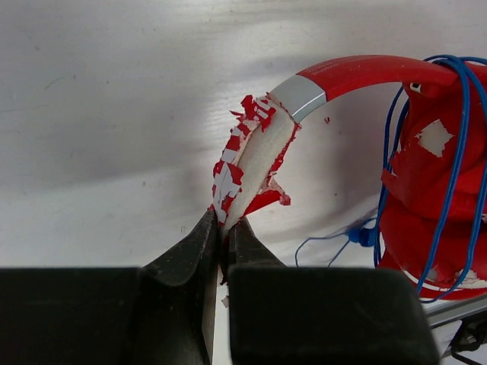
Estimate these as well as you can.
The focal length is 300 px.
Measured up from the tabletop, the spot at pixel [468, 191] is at 8.8 centimetres.
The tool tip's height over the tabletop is 5.3 centimetres.
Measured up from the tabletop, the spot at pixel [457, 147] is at 8.5 centimetres.
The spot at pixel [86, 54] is 0.0 centimetres above the tabletop.
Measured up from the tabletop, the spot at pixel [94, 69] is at 0.0 centimetres.
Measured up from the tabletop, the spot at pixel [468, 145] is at 8.5 centimetres.
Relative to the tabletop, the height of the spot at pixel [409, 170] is 6.8 centimetres.
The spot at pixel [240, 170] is 7.7 centimetres above the tabletop.
